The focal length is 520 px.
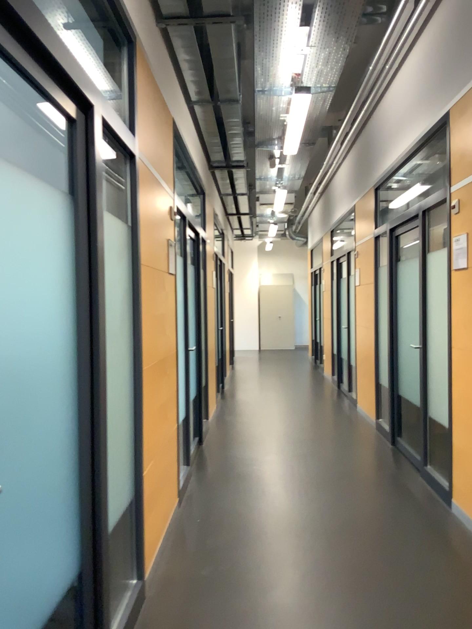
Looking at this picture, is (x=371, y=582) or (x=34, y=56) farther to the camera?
(x=371, y=582)

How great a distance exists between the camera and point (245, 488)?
3.82 m

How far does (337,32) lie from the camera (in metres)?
3.67

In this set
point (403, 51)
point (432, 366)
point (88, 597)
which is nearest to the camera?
point (88, 597)

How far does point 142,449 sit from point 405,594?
142 cm

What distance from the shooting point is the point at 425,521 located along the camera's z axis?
325 cm

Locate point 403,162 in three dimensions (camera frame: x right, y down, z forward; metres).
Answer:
(1.36, -1.24, 4.28)

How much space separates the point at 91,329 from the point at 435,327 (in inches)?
111

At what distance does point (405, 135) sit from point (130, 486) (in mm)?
3439

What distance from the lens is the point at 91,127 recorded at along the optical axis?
1.78m

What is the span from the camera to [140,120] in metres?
2.70

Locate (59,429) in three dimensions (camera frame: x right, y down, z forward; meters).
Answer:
(-0.54, 0.35, 1.57)

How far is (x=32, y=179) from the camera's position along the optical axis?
141cm

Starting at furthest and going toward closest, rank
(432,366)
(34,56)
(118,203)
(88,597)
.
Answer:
(432,366)
(118,203)
(88,597)
(34,56)

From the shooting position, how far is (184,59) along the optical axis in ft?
12.4

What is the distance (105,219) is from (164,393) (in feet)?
4.06

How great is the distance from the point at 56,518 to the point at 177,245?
2240 mm

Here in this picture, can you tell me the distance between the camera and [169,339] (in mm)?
3299

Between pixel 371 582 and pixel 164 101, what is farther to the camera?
pixel 164 101

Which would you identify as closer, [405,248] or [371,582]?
[371,582]

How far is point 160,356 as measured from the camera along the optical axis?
303 centimetres

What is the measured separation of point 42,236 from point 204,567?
79.2 inches

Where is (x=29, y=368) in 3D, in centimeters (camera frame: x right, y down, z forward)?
(-54, 15, 136)
